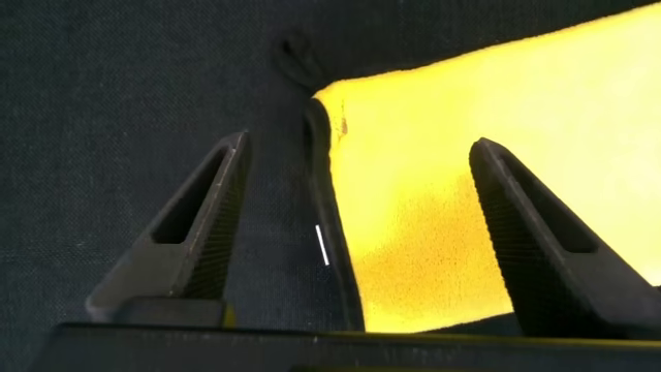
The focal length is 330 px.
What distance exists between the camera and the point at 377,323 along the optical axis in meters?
0.168

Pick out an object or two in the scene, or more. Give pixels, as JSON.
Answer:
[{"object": "yellow towel", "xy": [466, 186]}]

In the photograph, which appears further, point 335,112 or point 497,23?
point 497,23

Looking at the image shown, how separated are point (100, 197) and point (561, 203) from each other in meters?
0.214

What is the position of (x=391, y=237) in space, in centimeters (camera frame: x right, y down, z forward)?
(3.5, 2.7, 17.0)

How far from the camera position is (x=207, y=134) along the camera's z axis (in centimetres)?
18.8

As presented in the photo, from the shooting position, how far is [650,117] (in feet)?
0.565

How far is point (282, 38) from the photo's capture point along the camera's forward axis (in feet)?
0.621

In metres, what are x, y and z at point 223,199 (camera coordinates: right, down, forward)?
(-0.029, 0.004, 0.097)

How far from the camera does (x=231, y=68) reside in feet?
0.620

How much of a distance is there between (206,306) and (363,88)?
0.439 ft

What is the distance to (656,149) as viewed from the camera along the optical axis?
0.173 meters

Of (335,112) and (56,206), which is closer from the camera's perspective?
(335,112)

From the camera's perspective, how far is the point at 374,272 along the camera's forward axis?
169 millimetres

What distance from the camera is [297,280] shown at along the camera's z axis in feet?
0.620

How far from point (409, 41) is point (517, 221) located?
0.431 feet
